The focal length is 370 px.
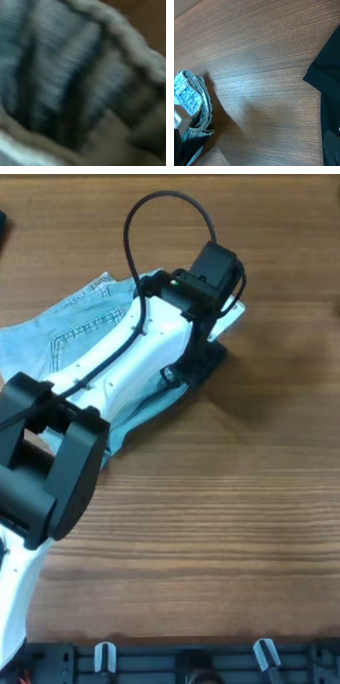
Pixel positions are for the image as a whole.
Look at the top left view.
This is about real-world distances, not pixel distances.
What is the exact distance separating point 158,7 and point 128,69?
2.8cm

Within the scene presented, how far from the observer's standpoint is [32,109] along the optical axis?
101mm

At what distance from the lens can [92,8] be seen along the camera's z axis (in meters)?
0.093

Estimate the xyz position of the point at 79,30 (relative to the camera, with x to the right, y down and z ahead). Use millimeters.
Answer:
(-1, -13, 94)

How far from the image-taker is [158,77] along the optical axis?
0.293 ft

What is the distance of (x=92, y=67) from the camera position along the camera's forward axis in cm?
9.5

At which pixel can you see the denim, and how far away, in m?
(34,83), 0.099 m

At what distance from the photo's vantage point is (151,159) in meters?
0.086

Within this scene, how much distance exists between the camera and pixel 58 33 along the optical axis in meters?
0.095

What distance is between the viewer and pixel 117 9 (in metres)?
0.110

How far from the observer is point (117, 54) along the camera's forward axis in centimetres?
9.3

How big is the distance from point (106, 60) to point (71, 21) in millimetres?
13

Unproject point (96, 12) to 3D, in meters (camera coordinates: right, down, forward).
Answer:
(0.003, -0.018, 0.093)
